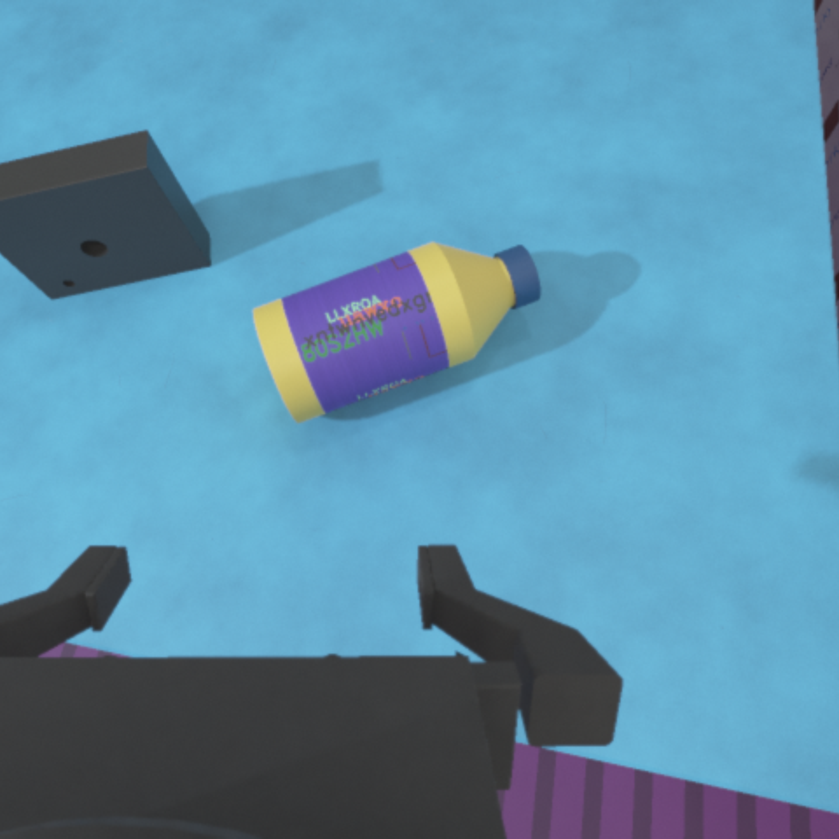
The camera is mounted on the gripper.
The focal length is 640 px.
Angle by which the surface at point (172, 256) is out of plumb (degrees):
0
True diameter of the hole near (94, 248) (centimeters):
1.5
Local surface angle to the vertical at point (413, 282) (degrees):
87
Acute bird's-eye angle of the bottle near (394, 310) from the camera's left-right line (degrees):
20
